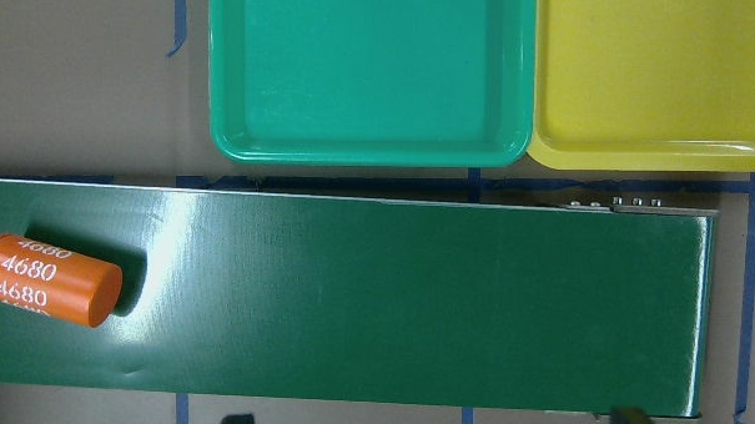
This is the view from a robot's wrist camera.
(1) If you counted objects on each side of the photo's vertical midline, which side's count, right or left, would include the orange cylinder @ 31,276?
Solution: left
(2) Should a rope on the orange cylinder @ 31,276 be pulled rightwards to centre it in the frame?
Solution: yes
